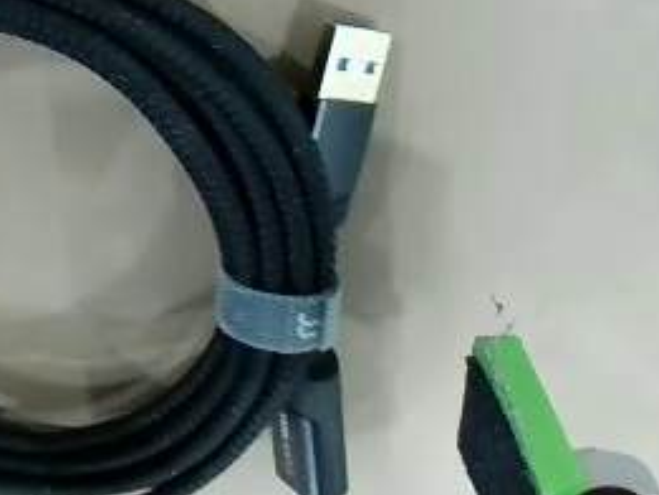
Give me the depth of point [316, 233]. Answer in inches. The distance from the camera to point [316, 233] is 5.8 inches.
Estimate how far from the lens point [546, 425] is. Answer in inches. From the viewpoint of this photo, point [546, 425] is 4.8 inches away.
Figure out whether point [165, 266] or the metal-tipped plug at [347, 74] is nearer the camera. Between the metal-tipped plug at [347, 74] and point [165, 266], the one that comes first in depth is the metal-tipped plug at [347, 74].
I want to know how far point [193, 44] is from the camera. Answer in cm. The range from the camera to point [193, 44] is 13.2 centimeters.
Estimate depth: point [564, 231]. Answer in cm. In this image, the depth of point [564, 231] is roughly 17.2 centimeters.
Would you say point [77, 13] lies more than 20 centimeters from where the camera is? No.
